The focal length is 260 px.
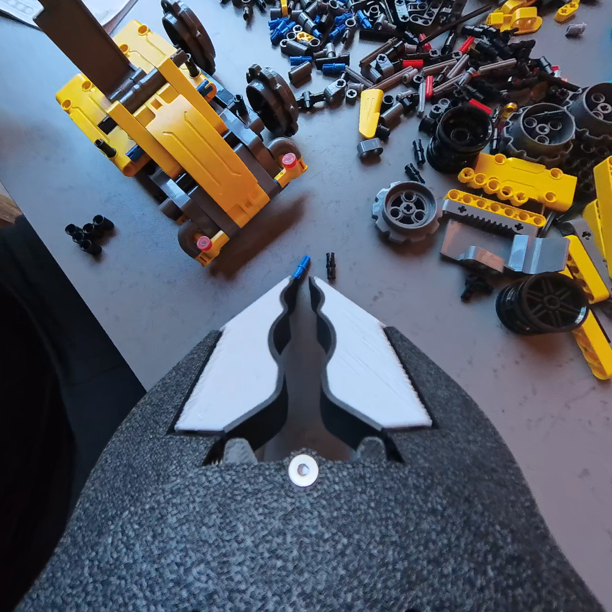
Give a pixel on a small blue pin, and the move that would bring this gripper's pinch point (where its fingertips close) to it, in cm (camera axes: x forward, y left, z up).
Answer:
(301,266), offset (-0.1, 0.2, 0.9)

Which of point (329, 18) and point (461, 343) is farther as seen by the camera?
point (329, 18)

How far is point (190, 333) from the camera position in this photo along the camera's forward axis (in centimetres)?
15.2

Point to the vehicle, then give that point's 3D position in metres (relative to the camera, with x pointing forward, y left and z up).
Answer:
(201, 153), at (0.127, 0.052, 0.075)

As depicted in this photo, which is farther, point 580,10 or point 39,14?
point 580,10

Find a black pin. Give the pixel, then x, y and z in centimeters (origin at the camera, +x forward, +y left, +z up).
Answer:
[331,265], at (15.1, -1.5, 2.4)

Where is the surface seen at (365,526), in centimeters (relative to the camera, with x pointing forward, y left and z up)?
(4.4, -1.0, -3.8)

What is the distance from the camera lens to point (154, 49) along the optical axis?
0.148 metres

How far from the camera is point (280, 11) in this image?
191 millimetres

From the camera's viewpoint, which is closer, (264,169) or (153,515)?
(153,515)

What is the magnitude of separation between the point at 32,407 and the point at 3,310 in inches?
3.85

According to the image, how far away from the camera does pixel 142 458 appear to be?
0.057 meters

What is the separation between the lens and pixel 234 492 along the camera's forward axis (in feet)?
0.158

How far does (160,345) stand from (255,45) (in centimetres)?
23.0

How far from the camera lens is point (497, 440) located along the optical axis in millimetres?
62

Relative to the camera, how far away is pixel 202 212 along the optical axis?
0.140 m

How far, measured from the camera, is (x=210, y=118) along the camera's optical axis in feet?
0.431

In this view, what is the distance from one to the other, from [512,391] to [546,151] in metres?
0.140

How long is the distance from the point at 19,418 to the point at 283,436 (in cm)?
23.6

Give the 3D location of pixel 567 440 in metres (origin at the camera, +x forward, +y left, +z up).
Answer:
(0.130, -0.132, -0.068)
